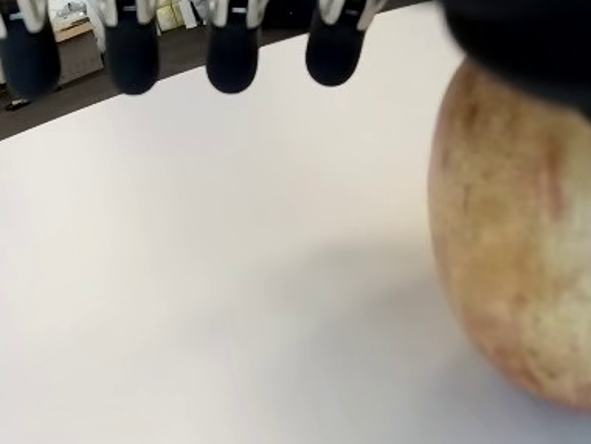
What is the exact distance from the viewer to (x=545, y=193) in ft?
0.293

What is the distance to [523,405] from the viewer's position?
12.5cm

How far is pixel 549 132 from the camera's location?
0.089 meters

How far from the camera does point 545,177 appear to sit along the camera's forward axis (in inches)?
3.51

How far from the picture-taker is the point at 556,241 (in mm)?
89

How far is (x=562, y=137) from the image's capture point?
3.46 inches

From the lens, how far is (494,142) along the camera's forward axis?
9.6cm

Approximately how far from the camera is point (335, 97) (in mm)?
351

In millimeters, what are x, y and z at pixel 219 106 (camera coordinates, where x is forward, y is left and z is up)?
(389, 45, 70)

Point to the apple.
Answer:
[565,272]
